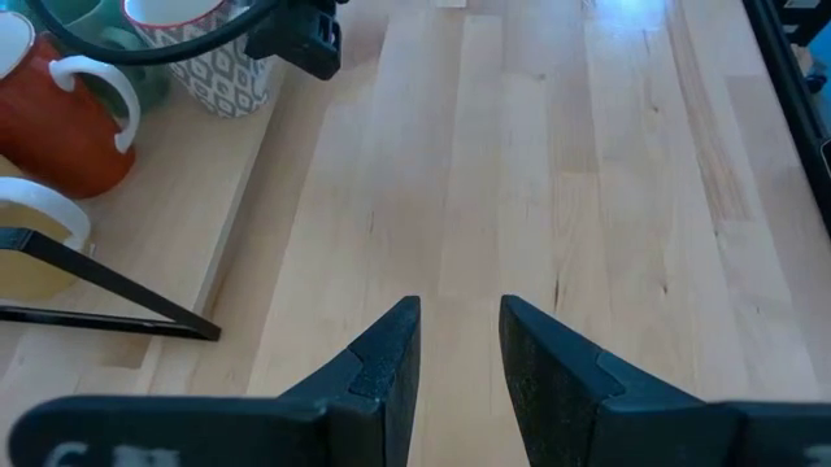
**How far should the hand move laterally to line up with the handle at pixel (79, 64)? A rough figure will do. Say it as you would aloud.**
left twenty-five centimetres

**Is the patterned mug at pixel (223, 77) to the gripper's left or to its right?**
left

**How far does the hand need to go straight ahead to be even with the handle at pixel (79, 64)? A rough figure will do. Say it as you would aloud.**
twenty-two centimetres

**To center the gripper on the green mug at pixel (94, 18), go left or right?**
left

**Q: Based on the wrist camera image, which vertical direction must the end effector shift to point directly at the handle at pixel (79, 64)?**
up

**tcp to the patterned mug at pixel (223, 77) along the approach axis, how far
A rough figure will do. Say it as you would aloud.**
twenty-nine centimetres

